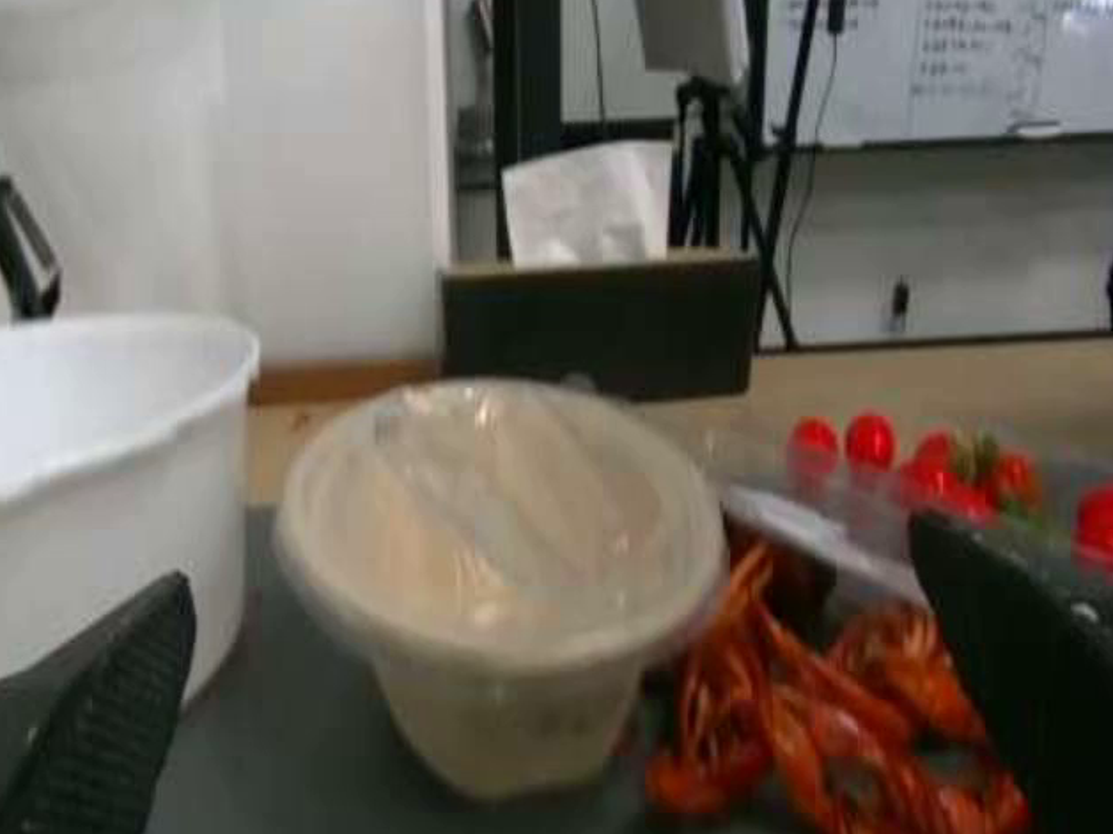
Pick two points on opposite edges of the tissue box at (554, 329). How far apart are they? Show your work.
Physical size ≈ 22.9 cm
Edge pixels: (444, 334), (753, 321)
Size in the image = √((753 - 444)² + (334 - 321)²) = 309 px
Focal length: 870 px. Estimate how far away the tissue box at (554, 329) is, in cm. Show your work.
Depth = focal length · physical size / size in the image = 870 · 22.9 / 309 = 64.5 cm
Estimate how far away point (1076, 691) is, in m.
0.09
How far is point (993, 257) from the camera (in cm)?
263.6
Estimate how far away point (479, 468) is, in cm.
35.7
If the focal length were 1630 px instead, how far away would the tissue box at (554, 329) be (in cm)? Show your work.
Depth = focal length · physical size / size in the image = 1630 · 22.9 / 309 = 120.8 cm
